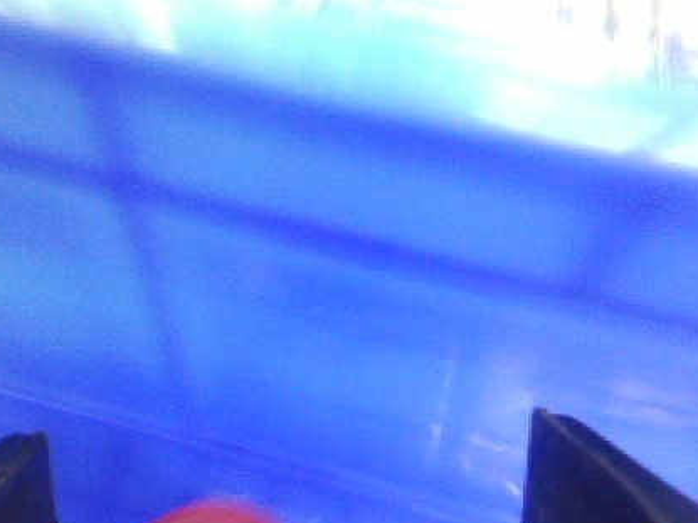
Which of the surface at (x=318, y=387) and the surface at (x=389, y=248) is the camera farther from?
the surface at (x=318, y=387)
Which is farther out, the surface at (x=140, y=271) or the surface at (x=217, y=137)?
the surface at (x=140, y=271)
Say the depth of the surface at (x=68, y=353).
213 mm
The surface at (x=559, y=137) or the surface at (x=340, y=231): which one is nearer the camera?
the surface at (x=559, y=137)
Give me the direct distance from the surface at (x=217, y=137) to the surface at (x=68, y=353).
112 mm
